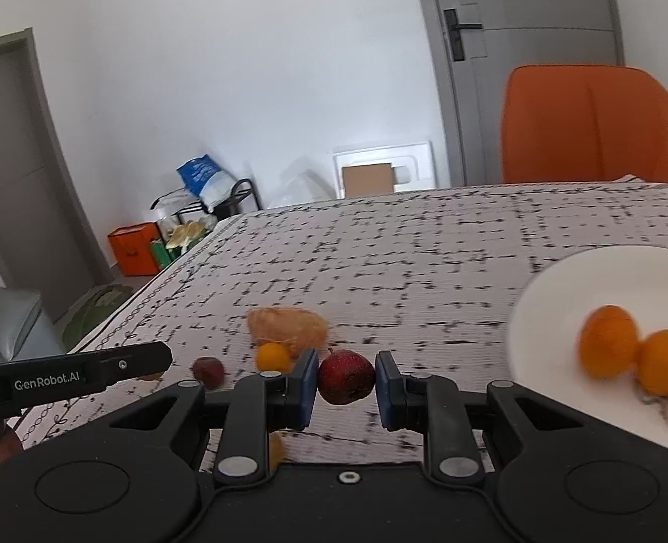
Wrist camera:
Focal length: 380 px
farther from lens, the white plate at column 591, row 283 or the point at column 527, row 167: The point at column 527, row 167.
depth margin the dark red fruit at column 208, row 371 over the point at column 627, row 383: 9.2 cm.
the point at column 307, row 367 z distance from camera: 11.2 cm.
